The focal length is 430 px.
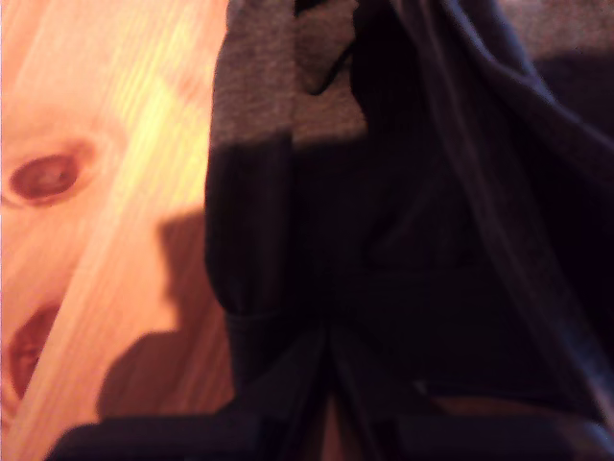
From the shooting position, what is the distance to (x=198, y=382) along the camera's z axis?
0.142 metres

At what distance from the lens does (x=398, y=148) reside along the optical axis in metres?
0.151

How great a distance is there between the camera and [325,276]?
14.3 cm

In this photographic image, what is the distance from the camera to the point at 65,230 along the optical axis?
0.484ft

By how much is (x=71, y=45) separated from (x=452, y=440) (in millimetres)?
168

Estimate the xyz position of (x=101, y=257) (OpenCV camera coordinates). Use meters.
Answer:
(-0.073, 0.006, 0.146)

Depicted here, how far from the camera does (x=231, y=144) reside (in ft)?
0.450

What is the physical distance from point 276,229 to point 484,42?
91 millimetres

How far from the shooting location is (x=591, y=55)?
14.1 centimetres

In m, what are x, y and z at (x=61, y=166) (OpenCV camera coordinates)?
(-0.087, -0.025, 0.149)

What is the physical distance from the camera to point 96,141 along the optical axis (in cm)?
14.9

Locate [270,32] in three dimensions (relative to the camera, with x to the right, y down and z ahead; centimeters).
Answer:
(-1.5, -6.5, 13.7)

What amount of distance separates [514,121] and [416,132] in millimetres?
33

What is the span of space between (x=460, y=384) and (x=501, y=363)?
1.5cm

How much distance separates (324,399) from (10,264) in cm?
11.6

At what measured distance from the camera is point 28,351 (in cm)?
14.6

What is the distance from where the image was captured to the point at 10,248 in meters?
0.148

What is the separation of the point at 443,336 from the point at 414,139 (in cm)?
6.8
